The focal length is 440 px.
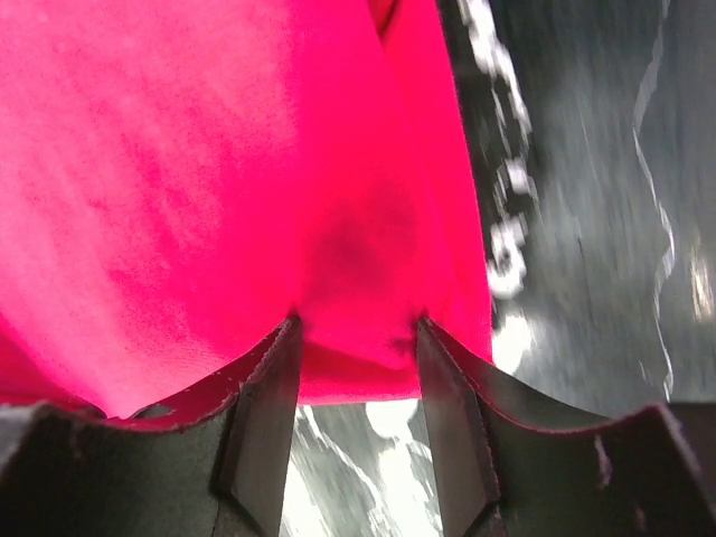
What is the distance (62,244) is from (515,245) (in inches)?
6.02

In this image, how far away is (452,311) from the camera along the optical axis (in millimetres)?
140

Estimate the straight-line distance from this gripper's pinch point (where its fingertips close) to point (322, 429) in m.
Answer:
0.056

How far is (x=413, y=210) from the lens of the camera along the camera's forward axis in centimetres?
13.0

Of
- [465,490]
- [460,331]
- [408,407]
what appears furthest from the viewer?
[408,407]

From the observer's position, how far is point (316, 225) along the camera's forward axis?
0.440ft

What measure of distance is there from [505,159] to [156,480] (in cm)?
11.9

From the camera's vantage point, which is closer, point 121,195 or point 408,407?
point 121,195

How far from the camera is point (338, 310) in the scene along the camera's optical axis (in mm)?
142

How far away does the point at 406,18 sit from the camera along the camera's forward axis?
11.6 centimetres

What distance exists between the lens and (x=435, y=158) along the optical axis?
126 mm

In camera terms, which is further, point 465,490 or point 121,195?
point 121,195

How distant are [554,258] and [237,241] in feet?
0.330

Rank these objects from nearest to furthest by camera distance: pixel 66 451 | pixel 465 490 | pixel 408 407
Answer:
pixel 66 451 → pixel 465 490 → pixel 408 407

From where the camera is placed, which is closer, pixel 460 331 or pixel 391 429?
pixel 460 331

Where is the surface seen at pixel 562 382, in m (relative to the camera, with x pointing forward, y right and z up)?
(0.152, 0.070, -0.038)

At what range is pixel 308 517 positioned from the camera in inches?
7.85

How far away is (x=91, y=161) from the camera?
138 millimetres

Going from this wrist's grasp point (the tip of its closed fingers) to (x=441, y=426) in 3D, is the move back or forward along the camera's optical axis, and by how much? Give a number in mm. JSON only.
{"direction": "back", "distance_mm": 39}

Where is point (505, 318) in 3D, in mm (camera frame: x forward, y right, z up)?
(148, 48, -15)

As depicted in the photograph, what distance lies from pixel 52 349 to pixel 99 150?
0.086m

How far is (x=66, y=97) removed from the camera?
132 millimetres

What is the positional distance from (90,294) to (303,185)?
0.299 feet

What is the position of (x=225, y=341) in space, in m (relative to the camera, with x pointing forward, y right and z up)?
(0.153, -0.048, -0.024)

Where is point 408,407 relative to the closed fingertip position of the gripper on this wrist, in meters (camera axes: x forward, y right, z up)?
(0.018, 0.020, -0.032)

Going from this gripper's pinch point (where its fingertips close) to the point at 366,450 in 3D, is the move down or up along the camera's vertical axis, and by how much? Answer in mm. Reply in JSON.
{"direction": "down", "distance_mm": 53}

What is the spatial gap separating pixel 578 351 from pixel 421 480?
0.083 metres
